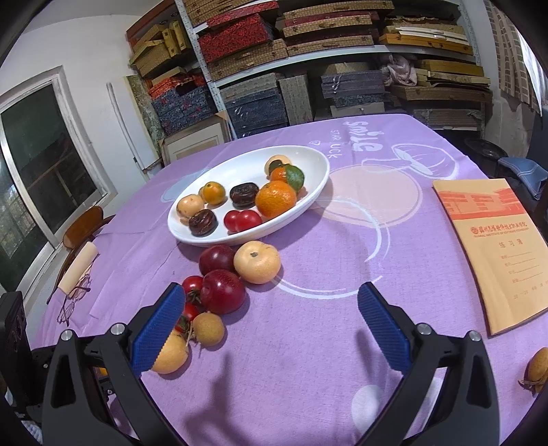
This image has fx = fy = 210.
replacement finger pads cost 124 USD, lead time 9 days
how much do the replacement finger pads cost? The replacement finger pads cost 124 USD.
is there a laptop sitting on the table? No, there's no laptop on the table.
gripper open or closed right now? It's open.
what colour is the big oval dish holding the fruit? The oval dish is white.
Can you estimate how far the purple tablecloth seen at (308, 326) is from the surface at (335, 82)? approximately 132.3 centimeters
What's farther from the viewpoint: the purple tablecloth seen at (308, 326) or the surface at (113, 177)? the surface at (113, 177)
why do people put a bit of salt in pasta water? It seasons the pasta as it cooks.
